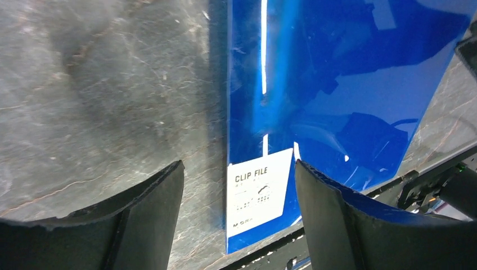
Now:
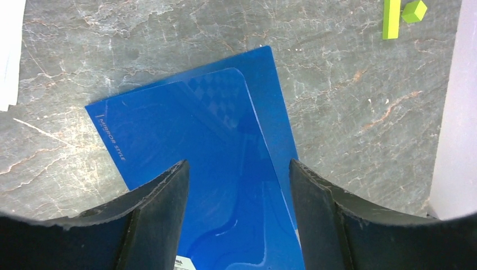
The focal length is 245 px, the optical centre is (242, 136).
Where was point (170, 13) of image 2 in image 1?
out of view
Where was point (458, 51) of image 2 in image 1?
out of view
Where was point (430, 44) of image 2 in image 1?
out of view
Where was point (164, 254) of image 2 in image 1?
on the gripper
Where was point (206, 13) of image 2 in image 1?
out of view
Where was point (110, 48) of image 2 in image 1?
out of view
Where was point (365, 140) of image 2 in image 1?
out of view
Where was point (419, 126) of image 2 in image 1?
out of view
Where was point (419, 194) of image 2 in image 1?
out of view
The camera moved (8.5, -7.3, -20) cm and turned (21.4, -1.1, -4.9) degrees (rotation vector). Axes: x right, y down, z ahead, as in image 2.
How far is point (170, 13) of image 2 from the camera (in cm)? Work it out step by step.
In image 1: out of view, so can't triangulate
Depth by eye ≈ 29.7 cm
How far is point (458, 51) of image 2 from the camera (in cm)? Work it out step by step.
In image 1: out of view, so can't triangulate
Depth by eye ≈ 51.9 cm
